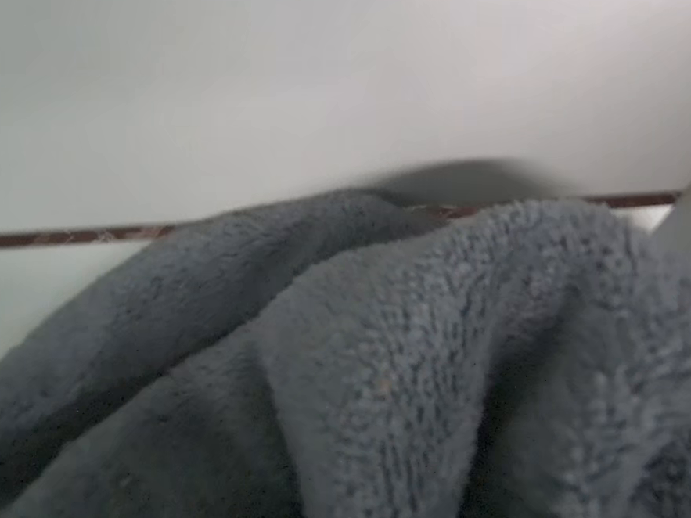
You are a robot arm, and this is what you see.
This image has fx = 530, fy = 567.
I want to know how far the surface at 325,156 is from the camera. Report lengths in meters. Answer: About 0.094 meters
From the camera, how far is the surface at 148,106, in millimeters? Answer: About 81 millimeters
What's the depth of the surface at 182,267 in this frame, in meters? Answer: About 0.096 meters
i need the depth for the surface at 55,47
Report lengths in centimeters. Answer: About 7.2 centimeters
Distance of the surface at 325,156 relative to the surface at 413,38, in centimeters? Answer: About 2.8 centimeters
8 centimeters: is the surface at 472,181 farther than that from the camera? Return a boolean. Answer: True
